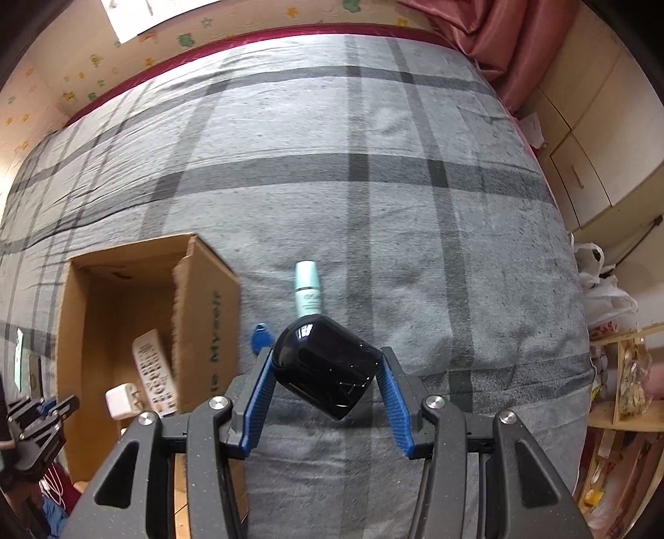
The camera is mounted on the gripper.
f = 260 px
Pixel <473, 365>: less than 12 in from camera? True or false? true
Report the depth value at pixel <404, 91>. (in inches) Estimated at 14.7 in.
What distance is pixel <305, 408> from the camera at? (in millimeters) The camera is 244 mm from pixel <305, 408>.
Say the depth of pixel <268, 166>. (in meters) Roughly 0.330 m.
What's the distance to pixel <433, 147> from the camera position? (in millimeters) Looks like 330 mm.
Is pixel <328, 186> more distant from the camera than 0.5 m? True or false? false
